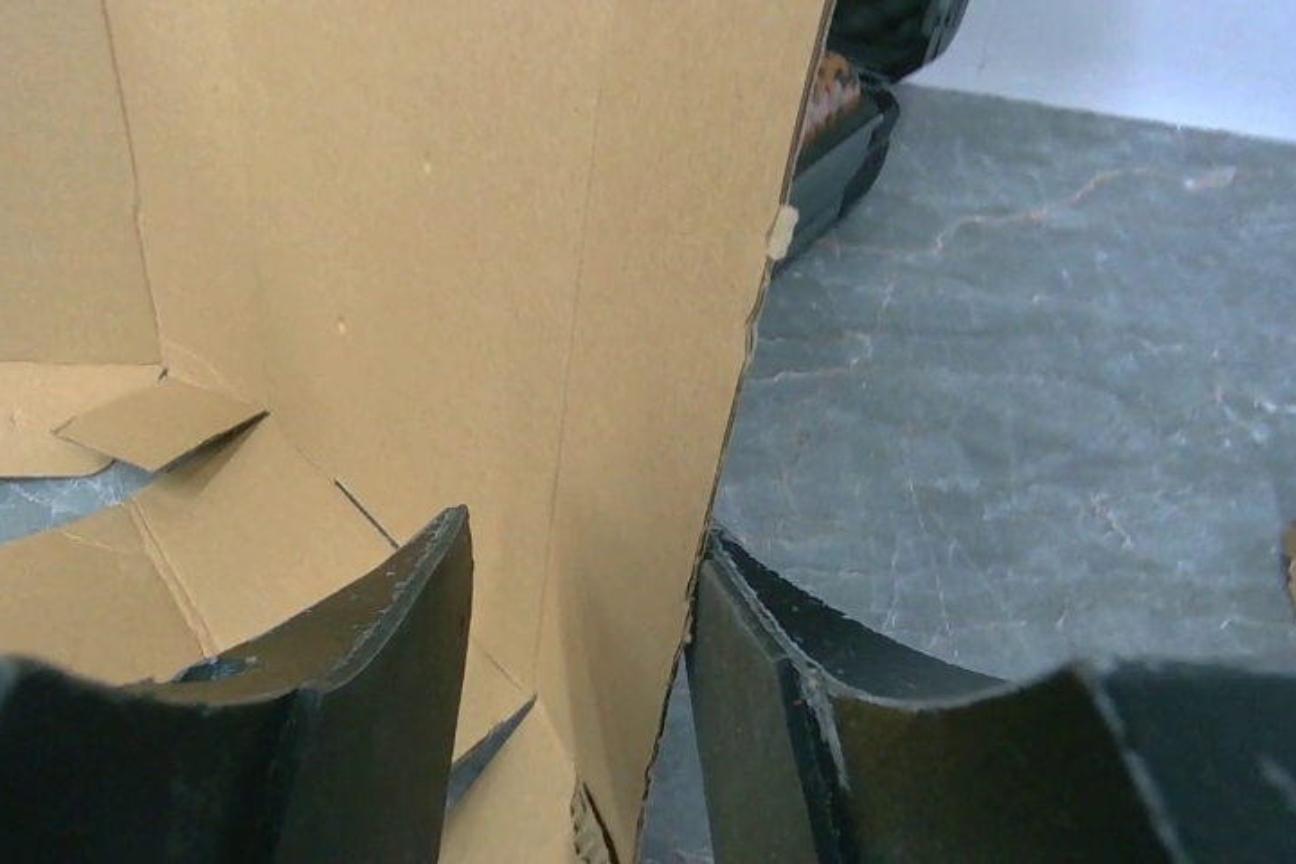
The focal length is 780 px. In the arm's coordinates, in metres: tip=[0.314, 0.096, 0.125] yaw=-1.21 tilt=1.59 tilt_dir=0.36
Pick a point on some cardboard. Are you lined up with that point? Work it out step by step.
Cardboard: pixel (323, 256)
Spot straight below the gripper: (575, 596)
Offset right in the image ~ -0.078 m
Offset up in the image ~ 0.111 m
Image right, in the arm's axes = (cos(yaw), sin(yaw)) = (cos(-1.21), sin(-1.21)) = (0.353, -0.936)
Image up, in the arm's axes = (-sin(yaw), cos(yaw)) = (0.936, 0.353)
Move = offset right * image right + offset up * image up = -0.078 * (0.353, -0.936) + 0.111 * (0.936, 0.353) = (0.076, 0.112) m
New position = tip + move = (0.314, 0.096) + (0.076, 0.112) = (0.390, 0.208) m
Length of the move = sqrt(0.076**2 + 0.112**2) = 0.135 m
Lined up (within 0.02 m)? 0.135 >= 0.02, so no
